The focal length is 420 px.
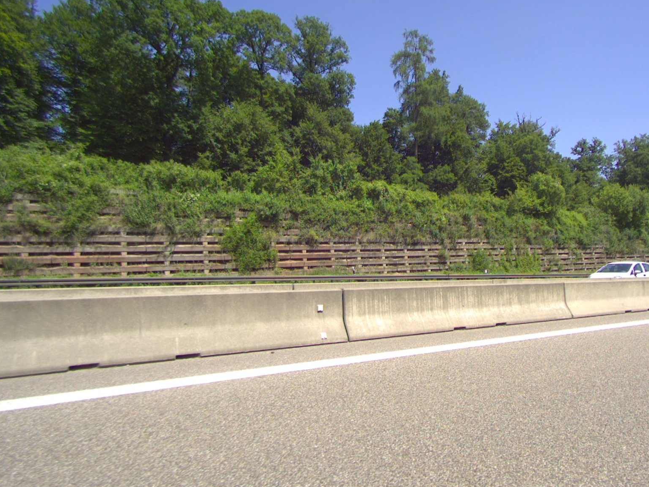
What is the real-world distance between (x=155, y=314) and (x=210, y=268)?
23437mm

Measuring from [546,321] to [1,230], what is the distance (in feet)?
88.2

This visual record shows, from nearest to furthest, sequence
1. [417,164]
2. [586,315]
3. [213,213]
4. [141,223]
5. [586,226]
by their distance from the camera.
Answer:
[586,315]
[141,223]
[213,213]
[586,226]
[417,164]

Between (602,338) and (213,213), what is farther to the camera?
(213,213)

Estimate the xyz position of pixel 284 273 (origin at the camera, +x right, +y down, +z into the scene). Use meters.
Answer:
(-2.47, 1.81, 26.30)

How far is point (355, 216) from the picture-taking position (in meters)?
34.2

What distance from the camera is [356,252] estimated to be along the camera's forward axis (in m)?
33.7

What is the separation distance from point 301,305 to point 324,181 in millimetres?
28946

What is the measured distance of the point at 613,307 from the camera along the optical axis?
33.7 feet

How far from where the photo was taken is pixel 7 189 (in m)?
24.4

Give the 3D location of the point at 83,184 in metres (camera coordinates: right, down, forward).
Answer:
(-14.27, -3.37, 25.84)

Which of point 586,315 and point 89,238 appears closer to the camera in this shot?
point 586,315

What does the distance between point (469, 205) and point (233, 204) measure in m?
24.1

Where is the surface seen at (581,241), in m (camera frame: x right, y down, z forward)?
(30.79, -0.25, 47.93)

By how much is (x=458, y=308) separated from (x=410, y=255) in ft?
93.3

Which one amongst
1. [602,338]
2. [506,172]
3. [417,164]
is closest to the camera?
[602,338]

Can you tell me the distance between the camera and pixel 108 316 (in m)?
5.33

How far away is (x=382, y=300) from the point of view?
23.7ft

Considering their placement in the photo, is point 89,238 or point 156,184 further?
point 156,184

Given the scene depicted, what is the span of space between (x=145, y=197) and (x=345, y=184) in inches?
614

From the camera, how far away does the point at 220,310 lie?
598 cm

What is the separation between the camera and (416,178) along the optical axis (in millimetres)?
59386

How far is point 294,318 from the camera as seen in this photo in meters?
6.45
